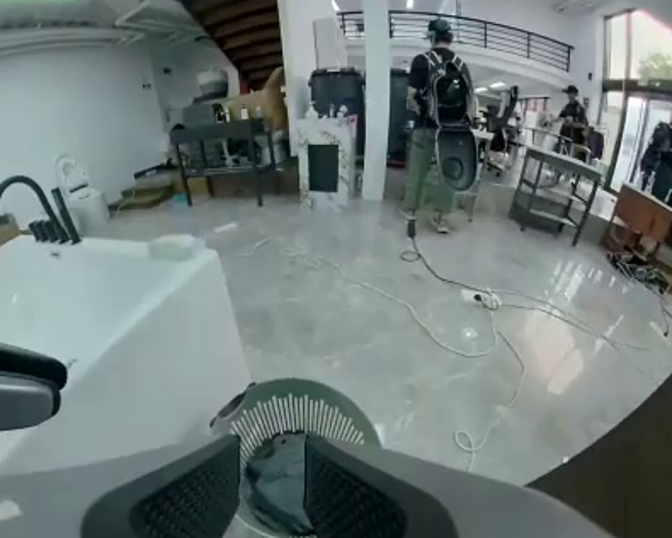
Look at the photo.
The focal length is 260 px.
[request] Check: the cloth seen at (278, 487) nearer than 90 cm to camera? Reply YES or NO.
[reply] YES
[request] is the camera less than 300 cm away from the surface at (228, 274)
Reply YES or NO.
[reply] YES
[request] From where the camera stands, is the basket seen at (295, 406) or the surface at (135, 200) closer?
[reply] the basket seen at (295, 406)
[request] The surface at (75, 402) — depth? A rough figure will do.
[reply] 19 cm
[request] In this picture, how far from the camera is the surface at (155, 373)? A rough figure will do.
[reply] 34 cm
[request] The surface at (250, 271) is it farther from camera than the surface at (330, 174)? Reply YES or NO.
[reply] NO
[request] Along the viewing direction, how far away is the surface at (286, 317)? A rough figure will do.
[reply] 114 cm
